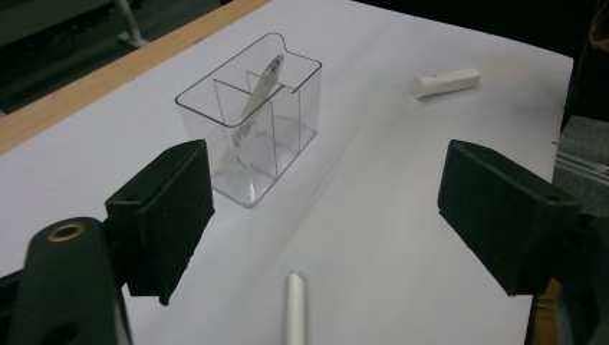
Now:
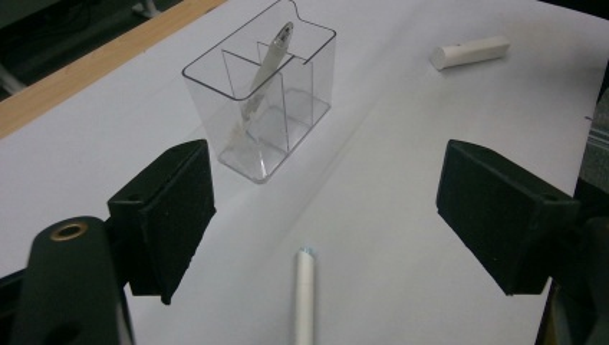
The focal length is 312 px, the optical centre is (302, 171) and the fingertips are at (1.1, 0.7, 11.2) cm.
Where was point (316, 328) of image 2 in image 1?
out of view
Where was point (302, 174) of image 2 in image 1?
[290, 198]
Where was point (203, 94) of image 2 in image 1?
[195, 121]
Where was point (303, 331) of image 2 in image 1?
out of view
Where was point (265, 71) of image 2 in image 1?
[255, 99]
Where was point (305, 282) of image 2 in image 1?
[296, 305]
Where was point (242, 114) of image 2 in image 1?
[232, 140]
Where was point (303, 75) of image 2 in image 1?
[291, 103]
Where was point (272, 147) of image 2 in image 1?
[261, 172]
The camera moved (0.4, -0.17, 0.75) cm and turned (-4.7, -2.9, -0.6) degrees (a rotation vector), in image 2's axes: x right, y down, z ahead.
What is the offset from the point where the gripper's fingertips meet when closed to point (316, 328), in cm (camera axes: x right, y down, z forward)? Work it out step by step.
Match in image 1: out of view, so can't triangulate
Depth ≈ 21.3 cm
Right of the camera = (x − centre x) × depth / focal length = (316 − 302) × 21.3 / 312 = 1.0 cm
Down from the camera = (y − centre y) × depth / focal length = (328 − 171) × 21.3 / 312 = 10.7 cm
Offset = (right, down, depth) − fingertips = (1.0, 10.7, 21.3) − (1.1, 0.7, 11.2) = (-0.1, 10.0, 10.1) cm
Would closing now pinch that exact spot? no
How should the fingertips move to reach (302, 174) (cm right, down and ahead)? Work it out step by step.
Match in image 1: (290, 198)
Lens distortion: small
With the camera's turn undone = (290, 198) rotated by (4.7, 2.9, 0.6) degrees = (306, 172)
Shift in x = 306 − 302 = 4 px, too small to triangulate
Depth ≈ 29.0 cm
Right of the camera = (x − centre x) × depth / focal length = (302 − 302) × 29.0 / 312 = 0.0 cm
Down from the camera = (y − centre y) × depth / focal length = (174 − 171) × 29.0 / 312 = 0.3 cm
Offset = (right, down, depth) − fingertips = (0.0, 0.3, 29.0) − (1.1, 0.7, 11.2) = (-1.1, -0.4, 17.8) cm
Would closing now pinch that exact spot? no
